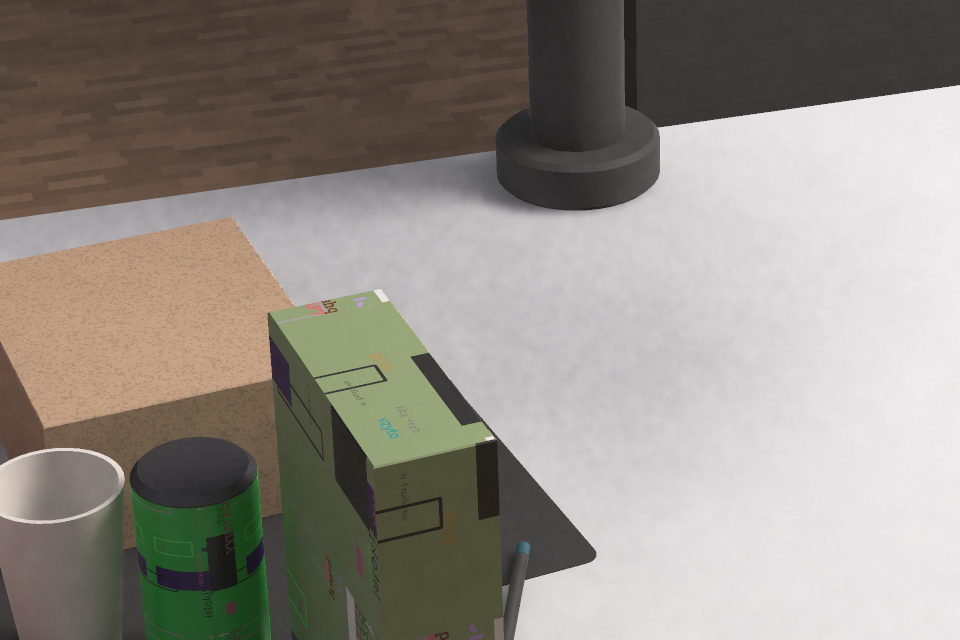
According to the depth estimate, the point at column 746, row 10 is 2.83 m from the camera.
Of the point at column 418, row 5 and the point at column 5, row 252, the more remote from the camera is the point at column 418, row 5.
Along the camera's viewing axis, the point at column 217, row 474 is 1.53 m out.
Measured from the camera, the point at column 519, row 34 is 3.82 m away.
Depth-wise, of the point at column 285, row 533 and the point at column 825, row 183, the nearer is the point at column 285, row 533.
